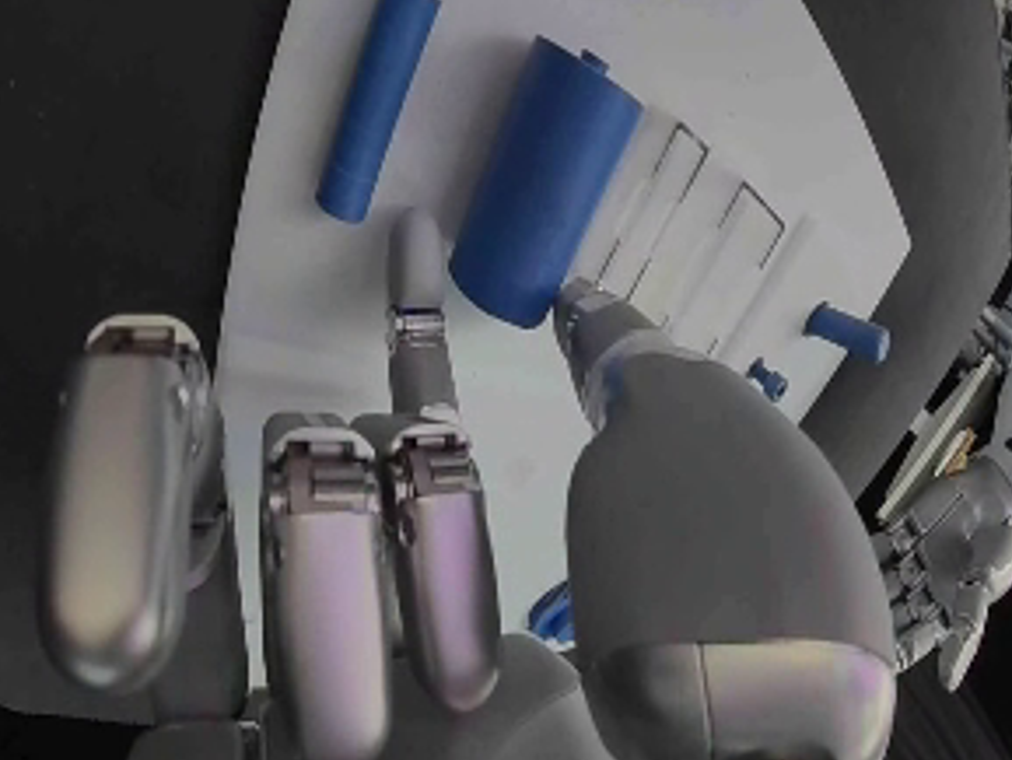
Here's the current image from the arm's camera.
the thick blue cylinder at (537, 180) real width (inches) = 1.1
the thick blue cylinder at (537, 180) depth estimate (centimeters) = 11.2
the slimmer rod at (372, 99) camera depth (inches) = 4.0
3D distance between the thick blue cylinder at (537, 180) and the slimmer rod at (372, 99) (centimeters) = 4.3
